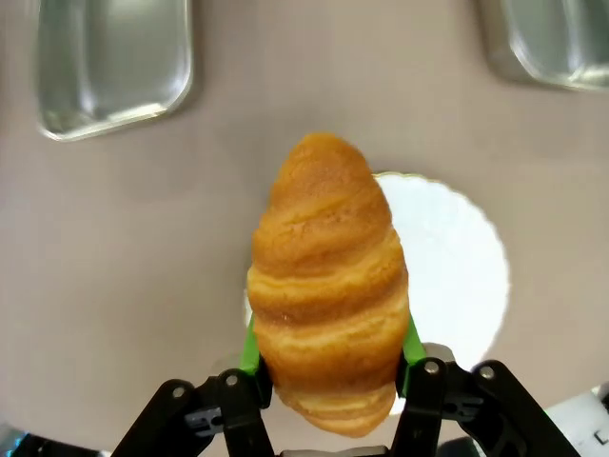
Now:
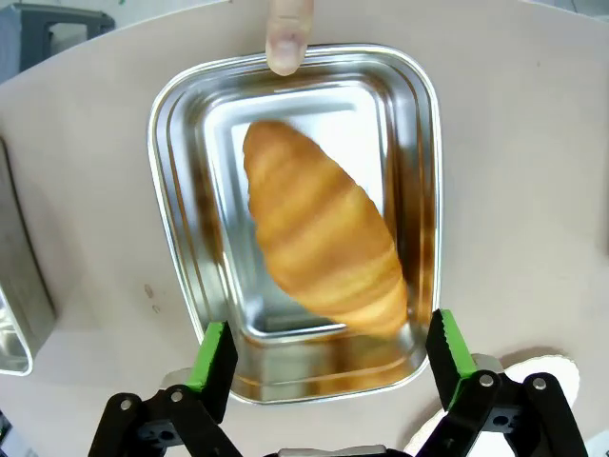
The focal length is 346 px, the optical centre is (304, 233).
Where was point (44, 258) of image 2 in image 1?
out of view
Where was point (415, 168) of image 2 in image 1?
out of view
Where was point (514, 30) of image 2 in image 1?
out of view
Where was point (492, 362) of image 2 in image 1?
on the gripper
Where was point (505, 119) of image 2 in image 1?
out of view
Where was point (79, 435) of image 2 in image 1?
out of view
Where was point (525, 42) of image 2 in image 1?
out of view
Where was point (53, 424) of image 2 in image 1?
out of view
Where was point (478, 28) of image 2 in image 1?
out of view
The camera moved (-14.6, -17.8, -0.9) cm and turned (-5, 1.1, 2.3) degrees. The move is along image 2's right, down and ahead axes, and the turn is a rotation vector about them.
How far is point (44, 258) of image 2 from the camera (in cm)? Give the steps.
In image 1: out of view, so can't triangulate
Depth by eye ≈ 20.8 cm
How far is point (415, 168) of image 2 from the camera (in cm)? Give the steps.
In image 1: out of view, so can't triangulate
Depth by eye ≈ 16.6 cm
